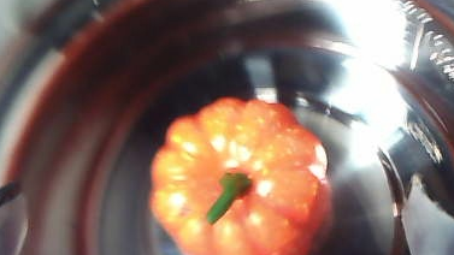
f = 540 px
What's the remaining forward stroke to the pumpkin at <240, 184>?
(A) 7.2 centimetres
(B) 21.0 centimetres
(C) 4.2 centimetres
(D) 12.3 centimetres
(A)
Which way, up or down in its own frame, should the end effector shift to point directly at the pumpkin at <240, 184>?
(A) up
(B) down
(B)
